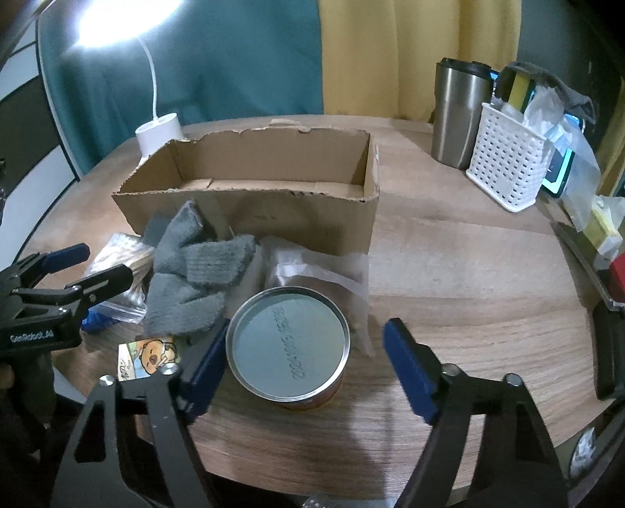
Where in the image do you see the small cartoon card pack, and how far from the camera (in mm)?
(150, 358), 124 millimetres
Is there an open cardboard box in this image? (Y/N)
Y
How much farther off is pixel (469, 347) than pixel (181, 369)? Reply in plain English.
That's about 71 millimetres.
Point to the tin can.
(289, 340)
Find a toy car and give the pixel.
I don't see the toy car anywhere in the frame.
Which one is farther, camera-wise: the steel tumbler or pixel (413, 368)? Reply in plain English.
The steel tumbler is the farther one.
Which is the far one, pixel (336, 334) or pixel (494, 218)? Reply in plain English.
Pixel (494, 218), I'd say.
